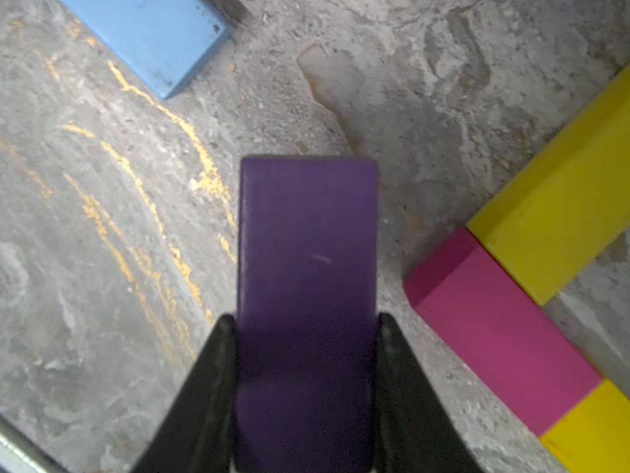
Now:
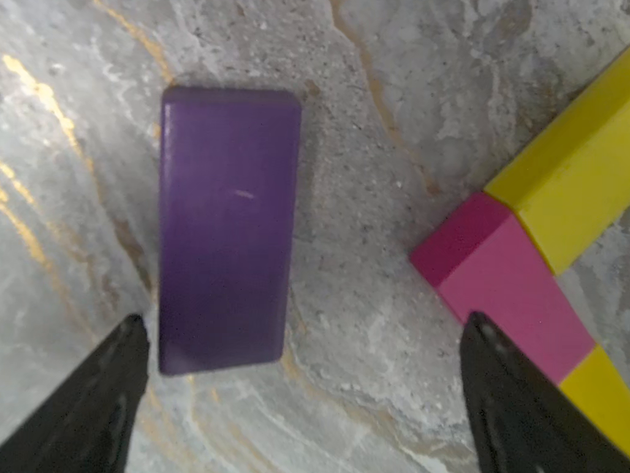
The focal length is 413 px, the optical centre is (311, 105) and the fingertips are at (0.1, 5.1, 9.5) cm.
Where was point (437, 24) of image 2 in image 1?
[401, 89]
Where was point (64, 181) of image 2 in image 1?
[138, 221]
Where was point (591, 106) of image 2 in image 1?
[560, 146]
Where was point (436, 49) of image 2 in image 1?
[403, 108]
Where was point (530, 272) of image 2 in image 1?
[511, 301]
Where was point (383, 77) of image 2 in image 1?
[359, 135]
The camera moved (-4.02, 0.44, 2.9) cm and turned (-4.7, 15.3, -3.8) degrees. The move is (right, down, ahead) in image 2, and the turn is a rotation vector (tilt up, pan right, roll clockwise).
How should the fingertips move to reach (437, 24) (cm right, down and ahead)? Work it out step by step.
Match in image 1: (401, 89)
Lens distortion: small
Corrected for the turn = (401, 89) rotated by (4.7, -15.3, 3.8) degrees = (291, 58)
Disparity in x = 291 − 437 = -146 px
Pixels from centre = 291 − 311 = -20 px
Depth = (focal length × move right − pixels from centre × move ahead) ÷ disparity = (413 × (-4.02) − (-20) × 2.9) ÷ (-146) = (-1660.26 − (-58)) ÷ (-146) = -1602.26 ÷ (-146) = 11.0 cm
Right of the camera ≈ 3.4 cm
Down from the camera ≈ -2.0 cm
From the fingertips = (right, down, depth) − fingertips = (3.4, -2.0, 11.0) − (0.1, 5.1, 9.5) = (3.3, -7.1, 1.5) cm
If I closed now, would that point be between the fingertips? no
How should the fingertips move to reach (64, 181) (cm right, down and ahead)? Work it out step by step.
Match in image 1: (138, 221)
Lens distortion: small
Corrected for the turn = (138, 221) rotated by (4.7, -15.3, 3.8) degrees = (-14, 184)
Disparity in x = -14 − 64 = -78 px
Pixels from centre = -14 − 311 = -325 px
Depth = (focal length × move right − pixels from centre × move ahead) ÷ disparity = (413 × (-4.02) − (-325) × 2.9) ÷ (-78) = (-1660.26 − (-942.5)) ÷ (-78) = -717.76 ÷ (-78) = 9.2 cm
Right of the camera = (x − centre x) × depth ÷ focal length = (64 − 311) × 9.2 ÷ 413 = -5.5 cm
Down from the camera = (y − centre y) × depth ÷ focal length = (181 − 105) × 9.2 ÷ 413 = 1.7 cm
From the fingertips = (right, down, depth) − fingertips = (-5.5, 1.7, 9.2) − (0.1, 5.1, 9.5) = (-5.6, -3.4, -0.3) cm
If I closed now, would that point be between the fingertips? no
